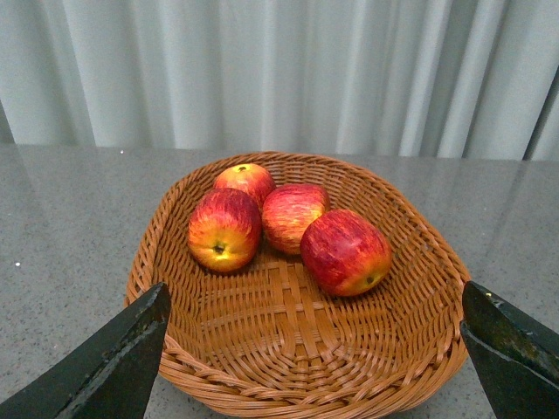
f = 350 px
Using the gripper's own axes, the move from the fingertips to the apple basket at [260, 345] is 2 centimetres left, 14 centimetres down and 9 centimetres forward.
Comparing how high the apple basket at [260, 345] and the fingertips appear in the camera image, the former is lower.
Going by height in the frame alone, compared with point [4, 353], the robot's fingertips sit higher.
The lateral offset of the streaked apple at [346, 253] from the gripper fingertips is 4 centimetres right.
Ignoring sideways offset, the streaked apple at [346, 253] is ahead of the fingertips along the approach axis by 14 centimetres.
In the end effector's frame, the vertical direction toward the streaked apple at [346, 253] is down.
